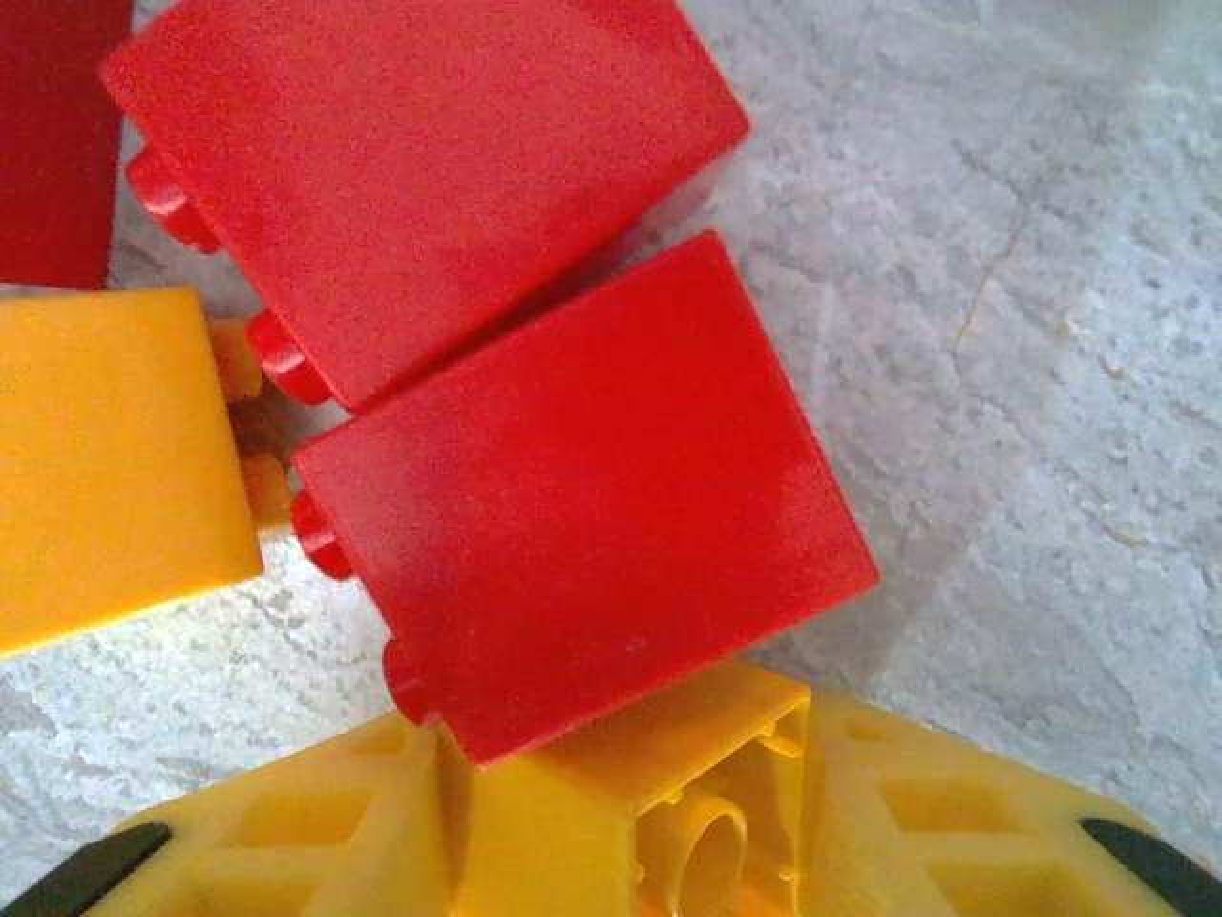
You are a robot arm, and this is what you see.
To fit around the red brick, the fingers should spread 4 cm.
The estimated depth of the red brick from the camera is 6 cm.
